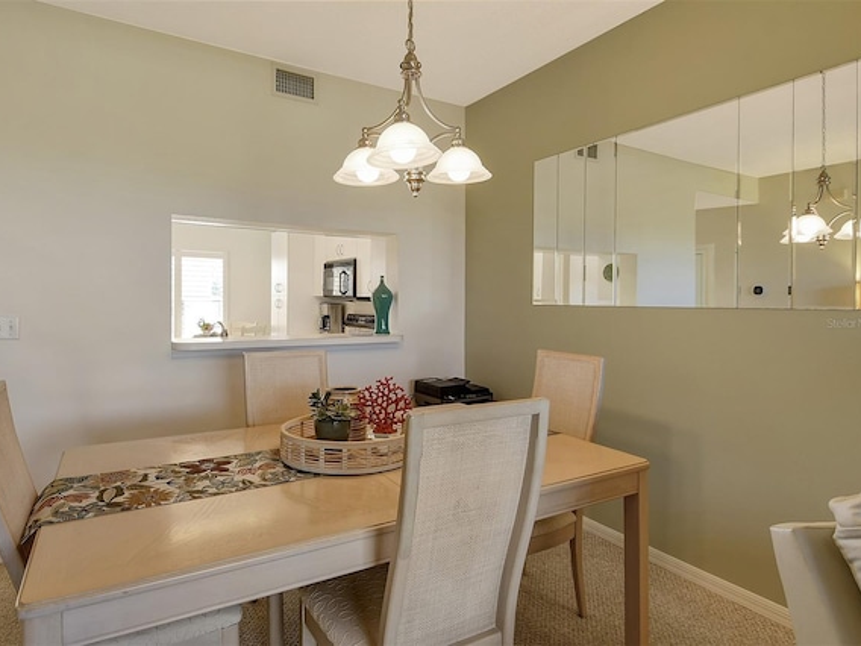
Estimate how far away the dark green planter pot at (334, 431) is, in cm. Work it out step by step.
Opposite edges: (314, 428), (350, 429)
True span: about 11.6 cm
Apparent span = sqrt((350 - 314)^2 + (429 - 428)^2) = 36 px
Focal length: about 500 px
Distance from the camera = focal length * true span / apparent span = 500 * 11.6 / 36 = 161.1 cm
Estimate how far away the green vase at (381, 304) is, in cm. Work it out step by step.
Opposite edges: (382, 275), (382, 334)
True span: about 40.2 cm
Apparent span = 334 - 275 = 59 px
Distance from the camera = focal length * true span / apparent span = 500 * 40.2 / 59 = 340.7 cm
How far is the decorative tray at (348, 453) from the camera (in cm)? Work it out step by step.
Opposite edges: (279, 439), (402, 463)
True span: about 37.6 cm
Apparent span = sqrt((402 - 279)^2 + (463 - 439)^2) = 125 px
Distance from the camera = focal length * true span / apparent span = 500 * 37.6 / 125 = 150.4 cm
